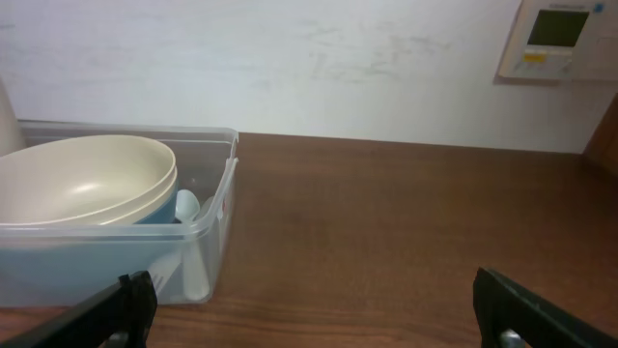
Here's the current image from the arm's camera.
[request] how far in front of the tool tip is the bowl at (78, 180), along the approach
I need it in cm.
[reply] 25.2
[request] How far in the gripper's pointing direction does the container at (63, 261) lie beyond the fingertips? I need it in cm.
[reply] 11.0
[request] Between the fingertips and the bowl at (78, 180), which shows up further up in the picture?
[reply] the bowl at (78, 180)
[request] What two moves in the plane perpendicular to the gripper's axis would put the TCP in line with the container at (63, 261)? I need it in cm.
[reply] left: 18.2 / down: 8.5
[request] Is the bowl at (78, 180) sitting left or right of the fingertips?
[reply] left
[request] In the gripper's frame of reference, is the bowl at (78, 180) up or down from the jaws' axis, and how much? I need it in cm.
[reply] down: 8.7
